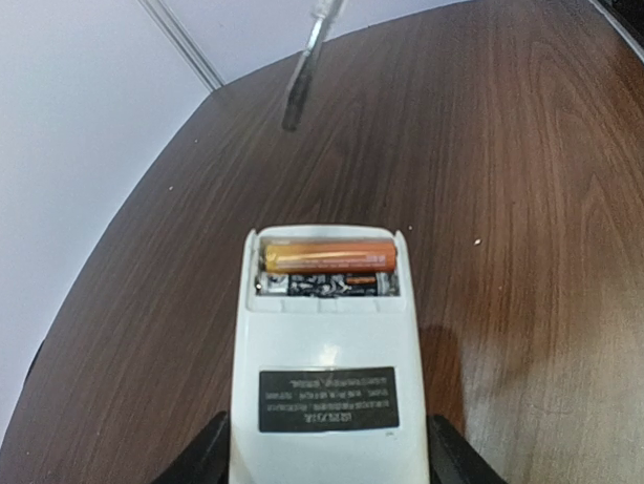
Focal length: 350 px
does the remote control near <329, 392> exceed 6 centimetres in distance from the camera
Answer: Yes.
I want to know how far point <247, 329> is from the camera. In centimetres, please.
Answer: 9.7 centimetres.
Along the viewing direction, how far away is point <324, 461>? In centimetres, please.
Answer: 7.7 centimetres.
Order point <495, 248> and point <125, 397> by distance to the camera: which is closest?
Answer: Point <495, 248>.
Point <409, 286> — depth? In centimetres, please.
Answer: 10.8 centimetres.
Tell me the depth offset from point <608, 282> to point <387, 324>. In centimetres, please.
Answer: -2.5 centimetres.
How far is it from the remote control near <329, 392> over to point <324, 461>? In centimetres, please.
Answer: 1.9 centimetres.
